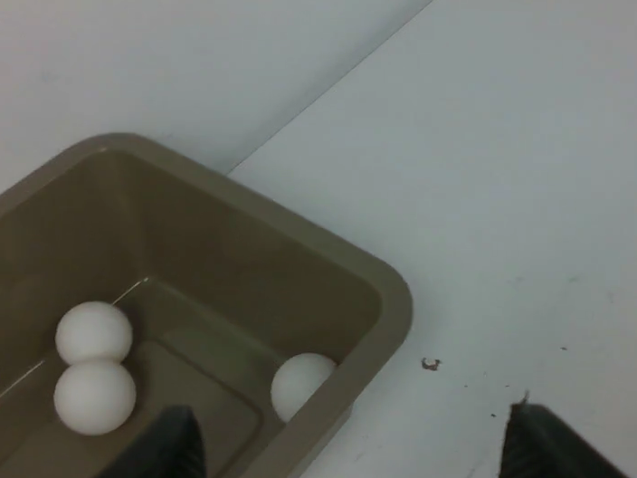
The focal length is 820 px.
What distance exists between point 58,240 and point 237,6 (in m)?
0.194

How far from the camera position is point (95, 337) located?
17.53 inches

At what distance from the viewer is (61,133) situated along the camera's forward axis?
468 millimetres

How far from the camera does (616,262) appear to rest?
0.495 metres

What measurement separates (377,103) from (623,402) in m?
0.301

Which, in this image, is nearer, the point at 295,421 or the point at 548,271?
the point at 295,421

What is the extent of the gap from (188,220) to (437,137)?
218 mm

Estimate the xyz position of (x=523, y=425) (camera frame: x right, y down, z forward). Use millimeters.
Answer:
(27, 25, 107)

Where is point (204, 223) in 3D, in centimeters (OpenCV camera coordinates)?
(-6.3, -0.9, 45.3)

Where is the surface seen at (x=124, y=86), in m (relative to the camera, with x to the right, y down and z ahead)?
(-0.115, -0.090, 0.489)

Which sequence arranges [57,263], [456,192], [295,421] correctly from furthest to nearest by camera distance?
[456,192]
[57,263]
[295,421]

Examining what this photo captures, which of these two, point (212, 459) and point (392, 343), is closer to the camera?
point (392, 343)

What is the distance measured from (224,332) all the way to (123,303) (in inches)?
2.81

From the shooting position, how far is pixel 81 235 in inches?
18.49

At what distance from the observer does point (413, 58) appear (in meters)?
0.667

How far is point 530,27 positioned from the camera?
0.681 meters

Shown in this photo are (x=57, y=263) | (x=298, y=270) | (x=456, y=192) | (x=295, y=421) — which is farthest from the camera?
(x=456, y=192)

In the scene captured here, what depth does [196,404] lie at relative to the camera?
451 mm

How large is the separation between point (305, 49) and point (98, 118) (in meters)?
0.187

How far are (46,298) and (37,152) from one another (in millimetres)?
82

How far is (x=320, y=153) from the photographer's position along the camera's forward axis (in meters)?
0.595

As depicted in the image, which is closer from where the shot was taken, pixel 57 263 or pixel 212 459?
pixel 212 459

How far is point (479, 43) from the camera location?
673mm
